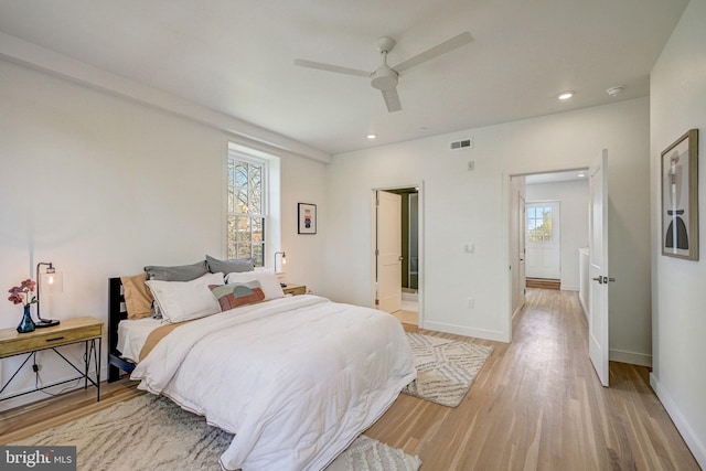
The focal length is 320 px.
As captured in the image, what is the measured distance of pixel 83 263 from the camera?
2.81 meters

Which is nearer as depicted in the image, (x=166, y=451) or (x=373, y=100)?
(x=166, y=451)

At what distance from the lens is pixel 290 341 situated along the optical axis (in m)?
2.12

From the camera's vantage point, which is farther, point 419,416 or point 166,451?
point 419,416

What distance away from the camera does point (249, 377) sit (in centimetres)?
181

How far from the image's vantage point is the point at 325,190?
18.4 feet

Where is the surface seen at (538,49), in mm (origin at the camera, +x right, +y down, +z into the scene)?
(1426, -1430, 2461)

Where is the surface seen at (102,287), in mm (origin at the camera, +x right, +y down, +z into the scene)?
(-2289, 473, 2926)

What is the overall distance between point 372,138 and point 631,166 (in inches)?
118

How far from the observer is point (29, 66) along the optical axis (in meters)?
2.49

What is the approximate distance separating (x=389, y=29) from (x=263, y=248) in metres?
3.37

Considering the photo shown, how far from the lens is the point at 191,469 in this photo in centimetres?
179

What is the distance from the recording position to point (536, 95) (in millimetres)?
3246

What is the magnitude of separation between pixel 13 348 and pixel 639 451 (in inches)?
161

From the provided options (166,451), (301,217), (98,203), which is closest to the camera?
(166,451)

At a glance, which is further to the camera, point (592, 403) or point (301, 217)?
point (301, 217)

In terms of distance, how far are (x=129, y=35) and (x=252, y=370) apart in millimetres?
2495

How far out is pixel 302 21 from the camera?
2.16 meters

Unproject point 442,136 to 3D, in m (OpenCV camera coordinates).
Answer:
(1.25, -1.38, 4.47)

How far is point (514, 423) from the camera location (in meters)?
2.27

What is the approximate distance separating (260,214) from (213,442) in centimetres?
316

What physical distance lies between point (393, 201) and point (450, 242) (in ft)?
5.17

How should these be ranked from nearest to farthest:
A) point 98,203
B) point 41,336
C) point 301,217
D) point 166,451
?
point 166,451 → point 41,336 → point 98,203 → point 301,217
